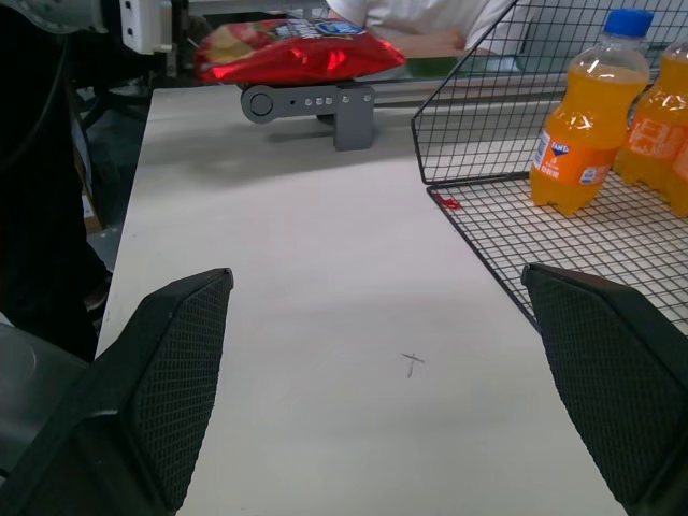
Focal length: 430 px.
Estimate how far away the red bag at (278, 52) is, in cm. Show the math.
Actual size ~ 20.6 cm
Edge pixels: (198, 52), (399, 52)
Size in pixels = 399 - 198 = 201 px
Depth = focal length * actual size / size in pixels = 430 * 20.6 / 201 = 44.1 cm
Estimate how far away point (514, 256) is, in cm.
33.8
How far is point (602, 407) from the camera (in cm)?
7.3
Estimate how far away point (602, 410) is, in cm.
7.3
